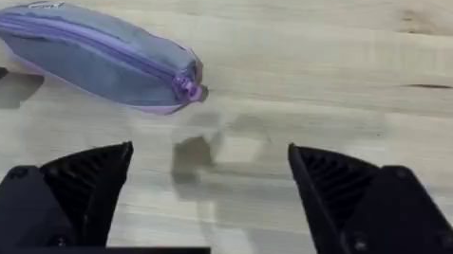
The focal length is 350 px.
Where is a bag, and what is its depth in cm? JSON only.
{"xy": [66, 40], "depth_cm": 32.4}
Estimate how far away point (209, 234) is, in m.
0.397
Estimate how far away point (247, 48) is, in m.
0.400
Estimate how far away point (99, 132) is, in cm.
40.7
